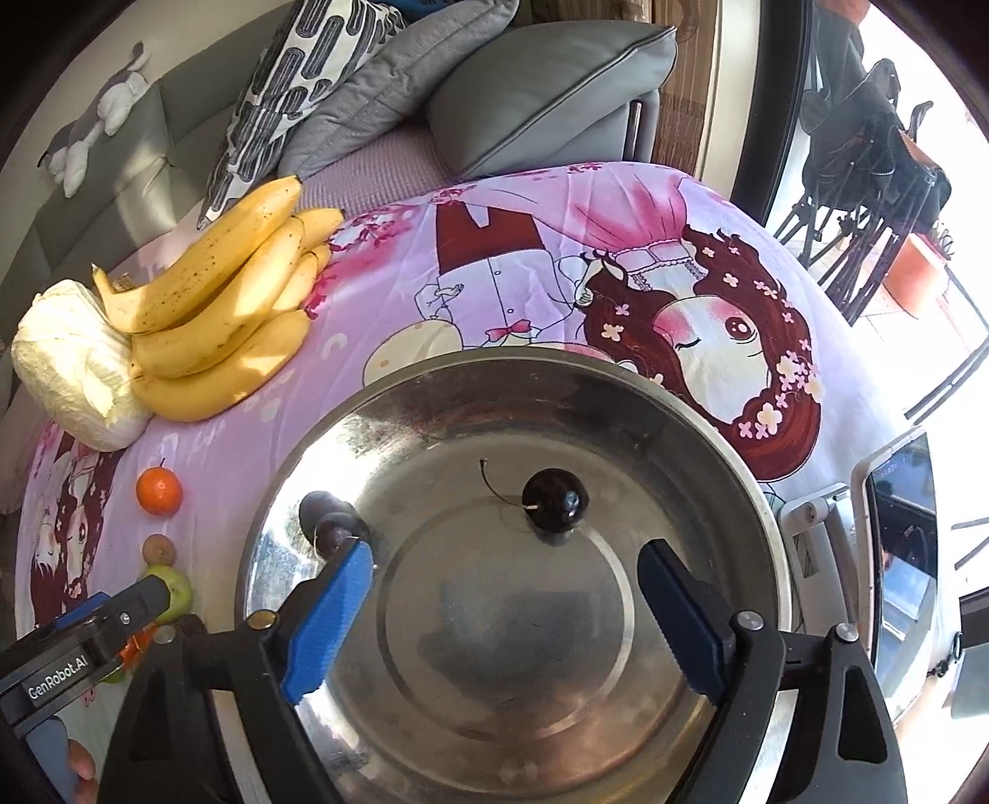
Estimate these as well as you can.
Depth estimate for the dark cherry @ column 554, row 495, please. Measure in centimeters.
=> 15.1
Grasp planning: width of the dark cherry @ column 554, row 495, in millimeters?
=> 27
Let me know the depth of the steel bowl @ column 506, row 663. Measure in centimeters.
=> 14.3
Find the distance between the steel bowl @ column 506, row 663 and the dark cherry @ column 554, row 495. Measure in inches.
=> 3.0
